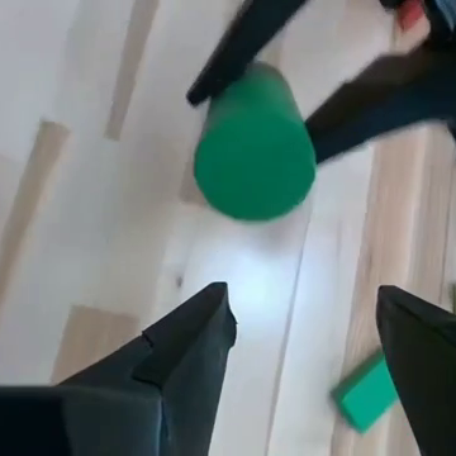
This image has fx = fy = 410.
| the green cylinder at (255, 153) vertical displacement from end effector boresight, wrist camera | Up by 1.5 inches |
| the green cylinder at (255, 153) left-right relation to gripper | Left |
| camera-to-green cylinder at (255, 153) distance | 3.8 inches |
